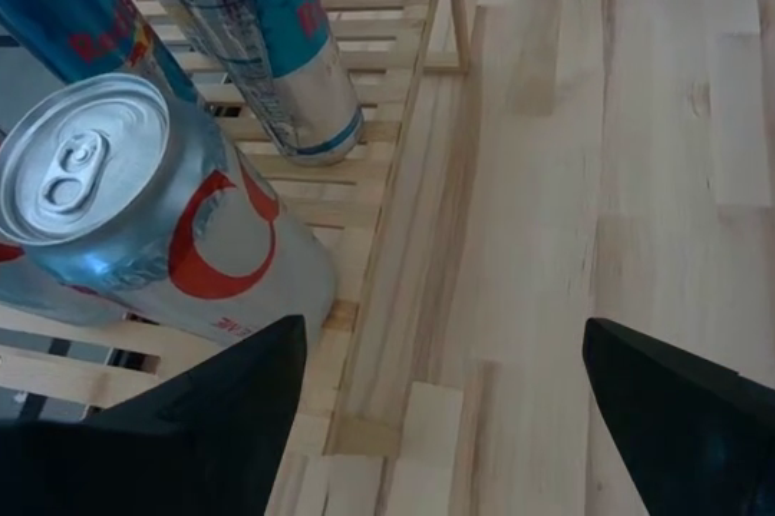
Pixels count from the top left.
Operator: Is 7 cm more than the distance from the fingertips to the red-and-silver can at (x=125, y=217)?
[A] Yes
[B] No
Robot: B
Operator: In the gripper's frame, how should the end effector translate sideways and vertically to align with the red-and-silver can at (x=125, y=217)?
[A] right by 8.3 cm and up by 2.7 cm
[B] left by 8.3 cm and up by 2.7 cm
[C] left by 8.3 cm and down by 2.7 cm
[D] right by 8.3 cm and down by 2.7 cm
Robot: B
